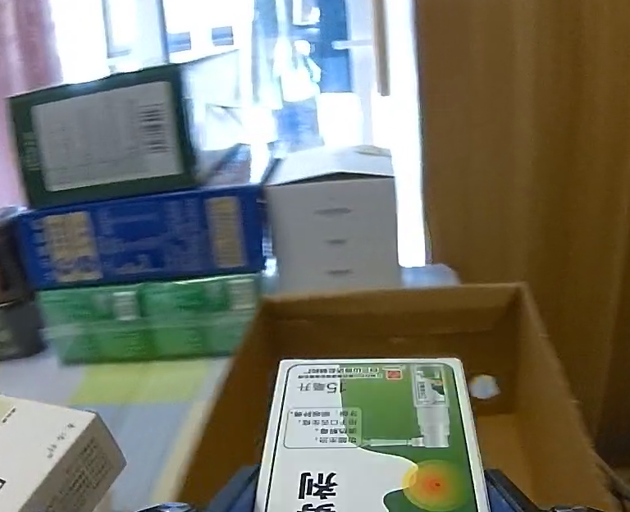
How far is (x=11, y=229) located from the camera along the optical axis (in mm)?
651

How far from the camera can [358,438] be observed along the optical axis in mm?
127

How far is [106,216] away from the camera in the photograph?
597 millimetres

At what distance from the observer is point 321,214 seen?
59.9cm

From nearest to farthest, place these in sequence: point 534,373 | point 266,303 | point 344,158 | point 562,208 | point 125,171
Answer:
point 534,373 → point 266,303 → point 125,171 → point 344,158 → point 562,208

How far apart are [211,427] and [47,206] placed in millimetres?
374

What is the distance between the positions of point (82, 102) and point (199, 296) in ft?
0.753

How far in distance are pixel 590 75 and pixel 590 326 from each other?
370 millimetres

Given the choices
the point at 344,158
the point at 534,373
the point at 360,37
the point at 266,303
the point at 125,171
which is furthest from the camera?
the point at 360,37

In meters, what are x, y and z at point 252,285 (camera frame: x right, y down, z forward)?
(-0.063, 0.028, 0.610)

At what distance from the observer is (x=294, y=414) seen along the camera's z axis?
0.136 metres

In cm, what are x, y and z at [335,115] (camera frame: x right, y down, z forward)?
(6.2, -47.8, 204.5)

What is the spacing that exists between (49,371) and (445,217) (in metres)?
0.525

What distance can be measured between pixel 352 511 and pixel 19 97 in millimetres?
583

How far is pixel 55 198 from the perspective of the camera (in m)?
0.597

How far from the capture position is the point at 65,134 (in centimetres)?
56.8

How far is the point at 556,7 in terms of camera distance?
676 millimetres

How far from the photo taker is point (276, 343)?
1.605 ft

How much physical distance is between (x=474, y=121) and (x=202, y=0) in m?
1.453

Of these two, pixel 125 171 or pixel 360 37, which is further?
pixel 360 37

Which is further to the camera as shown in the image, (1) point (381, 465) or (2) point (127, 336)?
(2) point (127, 336)

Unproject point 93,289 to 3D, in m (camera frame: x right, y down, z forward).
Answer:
(-0.236, 0.030, 0.623)

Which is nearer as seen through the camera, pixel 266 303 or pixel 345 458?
pixel 345 458
